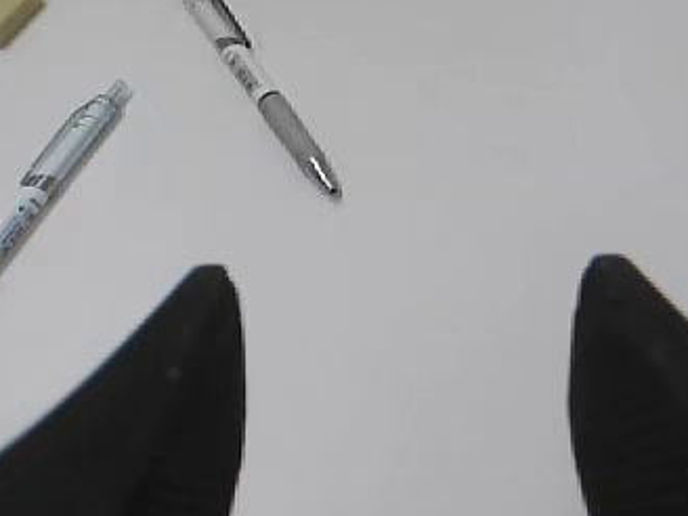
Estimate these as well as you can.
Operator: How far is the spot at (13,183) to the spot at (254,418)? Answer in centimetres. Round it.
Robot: Approx. 14 cm
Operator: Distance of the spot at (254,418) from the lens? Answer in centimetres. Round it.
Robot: Approx. 36 cm
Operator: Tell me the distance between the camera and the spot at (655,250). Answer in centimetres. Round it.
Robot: Approx. 38 cm
